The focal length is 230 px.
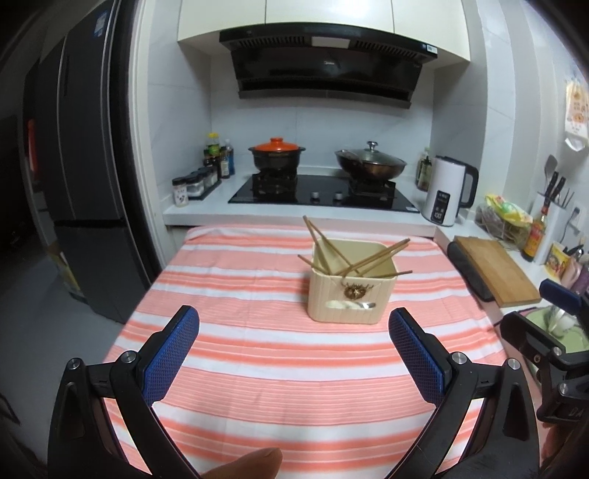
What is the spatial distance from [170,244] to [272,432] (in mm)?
810

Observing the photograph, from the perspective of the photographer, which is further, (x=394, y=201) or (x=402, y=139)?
(x=402, y=139)

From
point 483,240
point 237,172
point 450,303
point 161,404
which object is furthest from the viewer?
point 237,172

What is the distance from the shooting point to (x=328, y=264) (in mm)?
501

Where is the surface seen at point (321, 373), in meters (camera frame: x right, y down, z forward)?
(0.049, 0.221, 0.344)

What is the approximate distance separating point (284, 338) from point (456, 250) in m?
0.569

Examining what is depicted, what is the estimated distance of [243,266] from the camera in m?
0.596

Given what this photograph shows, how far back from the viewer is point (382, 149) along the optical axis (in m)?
1.131

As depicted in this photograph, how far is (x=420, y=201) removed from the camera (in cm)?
92.1

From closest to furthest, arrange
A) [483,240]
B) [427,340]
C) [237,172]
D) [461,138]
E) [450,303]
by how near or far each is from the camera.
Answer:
[427,340], [450,303], [483,240], [461,138], [237,172]

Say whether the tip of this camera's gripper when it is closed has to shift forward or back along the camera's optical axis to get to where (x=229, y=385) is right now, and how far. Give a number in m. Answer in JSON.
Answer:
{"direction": "forward", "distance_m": 0.186}

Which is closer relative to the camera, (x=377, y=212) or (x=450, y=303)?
(x=450, y=303)

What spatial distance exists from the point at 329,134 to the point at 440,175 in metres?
0.671

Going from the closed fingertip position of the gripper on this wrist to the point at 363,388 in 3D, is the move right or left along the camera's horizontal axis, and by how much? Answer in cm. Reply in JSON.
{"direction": "right", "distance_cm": 11.9}

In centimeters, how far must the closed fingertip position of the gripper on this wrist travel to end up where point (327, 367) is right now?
29.4

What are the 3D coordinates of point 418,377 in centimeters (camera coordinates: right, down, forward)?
(5.2, 5.5, 7.2)

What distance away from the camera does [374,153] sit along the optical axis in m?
0.878

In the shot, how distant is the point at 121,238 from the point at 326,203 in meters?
0.870

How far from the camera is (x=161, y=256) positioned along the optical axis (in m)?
0.805

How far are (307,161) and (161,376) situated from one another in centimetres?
126.4

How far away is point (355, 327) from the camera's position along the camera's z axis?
43.1cm

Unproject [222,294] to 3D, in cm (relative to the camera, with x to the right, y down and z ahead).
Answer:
(-16.1, 11.8, 50.2)

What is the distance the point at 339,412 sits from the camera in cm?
27.8

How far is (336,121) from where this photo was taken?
3.550 feet

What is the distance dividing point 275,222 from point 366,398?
23.05 inches

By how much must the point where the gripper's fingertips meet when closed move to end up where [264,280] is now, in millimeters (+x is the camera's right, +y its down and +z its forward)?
(-68, 55, 418)

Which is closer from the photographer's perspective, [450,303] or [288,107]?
[450,303]
